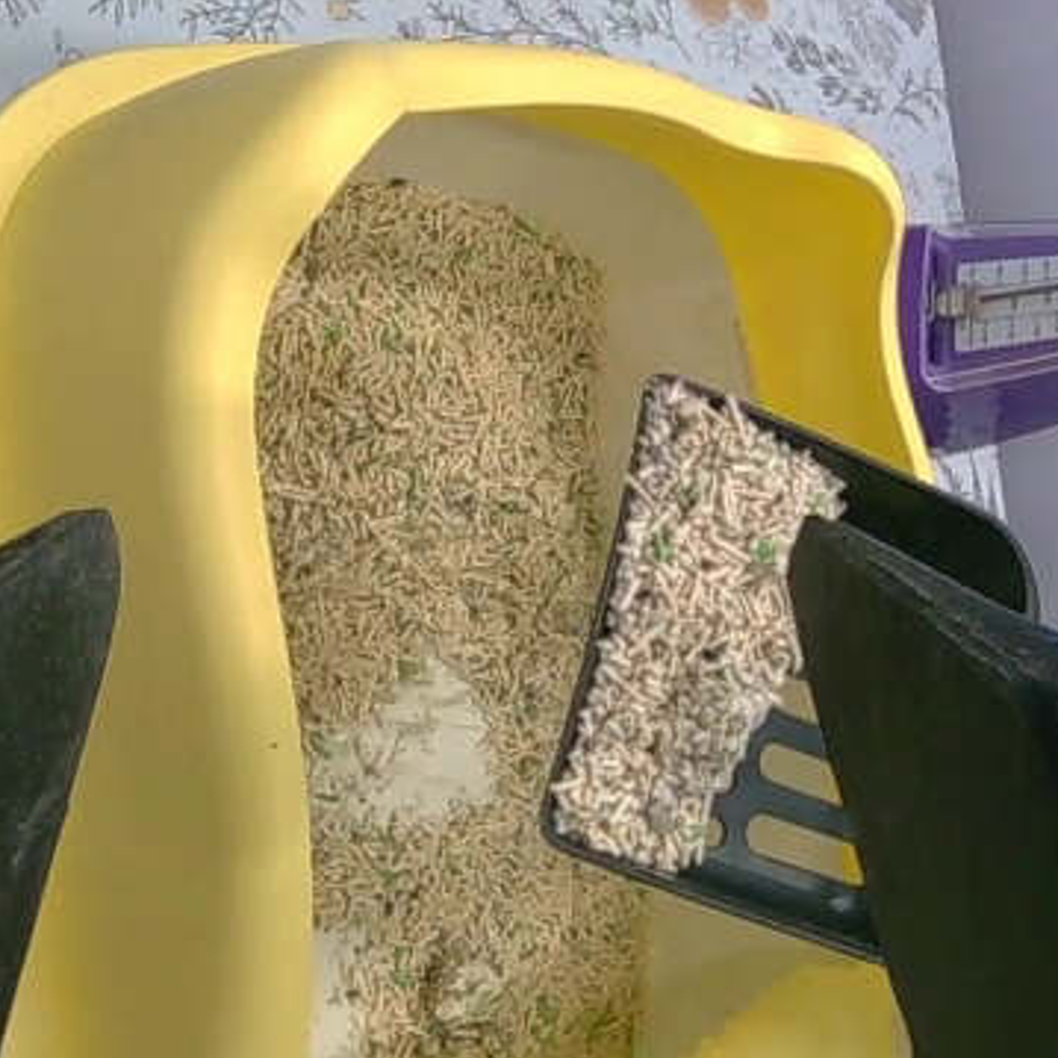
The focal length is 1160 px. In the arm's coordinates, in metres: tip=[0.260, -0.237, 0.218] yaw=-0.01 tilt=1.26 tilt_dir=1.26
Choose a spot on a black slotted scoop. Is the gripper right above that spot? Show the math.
Black slotted scoop: at (773, 862)
Spot straight below the gripper: (238, 580)
Gap right in the picture: about 0.112 m
Gap up in the picture: about -0.048 m
Picture right, in the arm's axes = (cos(yaw), sin(yaw)) = (cos(-0.01), sin(-0.01)) = (1.000, -0.010)
Picture up, in the arm's axes = (-sin(yaw), cos(yaw)) = (0.010, 1.000)
Move = gap right * picture right + gap up * picture up = 0.112 * (1.000, -0.010) + (-0.048) * (0.010, 1.000) = (0.112, -0.049) m
Goal = tip + move = (0.260, -0.237) + (0.112, -0.049) = (0.372, -0.286) m
Length of the move = sqrt(0.112^2 + (-0.049)^2) = 0.122 m
Lined up (within 0.02 m)? 0.122 >= 0.02, so no
